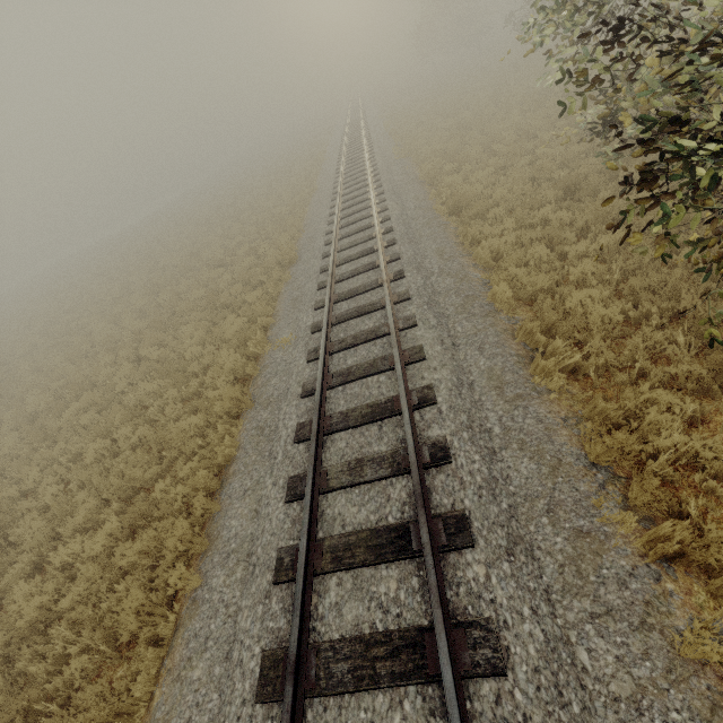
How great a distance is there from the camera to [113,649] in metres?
5.31

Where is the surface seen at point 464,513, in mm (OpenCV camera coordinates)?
(1201, 1765, 4199)

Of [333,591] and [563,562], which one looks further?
[333,591]

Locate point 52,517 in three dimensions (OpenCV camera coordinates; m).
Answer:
(-6.56, 3.32, 7.68)

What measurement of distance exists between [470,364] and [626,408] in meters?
2.23

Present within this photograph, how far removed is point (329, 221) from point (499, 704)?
574 inches

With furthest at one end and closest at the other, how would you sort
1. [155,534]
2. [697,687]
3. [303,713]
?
[155,534], [303,713], [697,687]

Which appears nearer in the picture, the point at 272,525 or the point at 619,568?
the point at 619,568

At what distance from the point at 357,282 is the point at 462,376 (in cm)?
479

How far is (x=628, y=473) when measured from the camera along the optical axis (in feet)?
14.3

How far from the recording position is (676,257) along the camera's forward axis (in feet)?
20.7

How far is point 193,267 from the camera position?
792 inches

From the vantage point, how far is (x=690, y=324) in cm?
548

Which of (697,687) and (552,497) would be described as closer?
(697,687)

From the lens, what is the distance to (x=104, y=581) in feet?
19.7

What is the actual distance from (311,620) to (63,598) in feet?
16.9

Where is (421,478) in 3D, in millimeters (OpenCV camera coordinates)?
(786, 1521, 4703)

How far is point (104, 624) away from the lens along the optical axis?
544 cm

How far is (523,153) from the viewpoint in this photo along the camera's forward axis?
519 inches

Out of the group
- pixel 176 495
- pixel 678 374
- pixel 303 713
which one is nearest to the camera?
pixel 303 713
